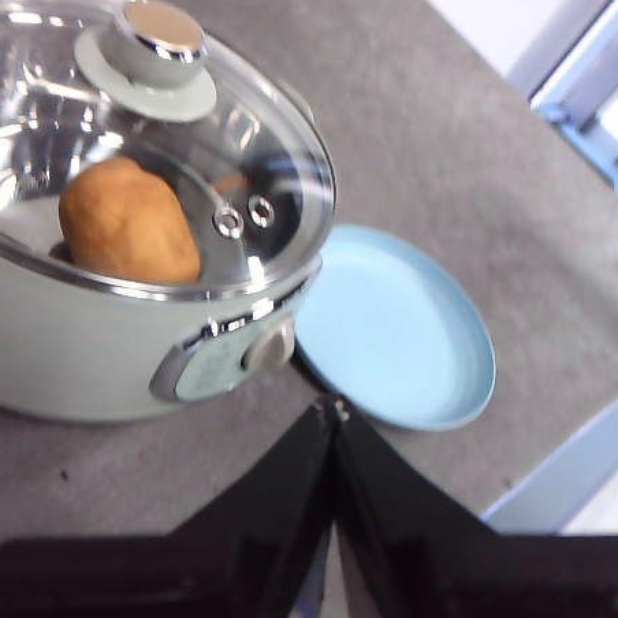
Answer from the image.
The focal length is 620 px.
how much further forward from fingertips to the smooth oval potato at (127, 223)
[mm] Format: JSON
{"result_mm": 207}
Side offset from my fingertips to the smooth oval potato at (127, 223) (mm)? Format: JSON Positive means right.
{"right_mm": -108}
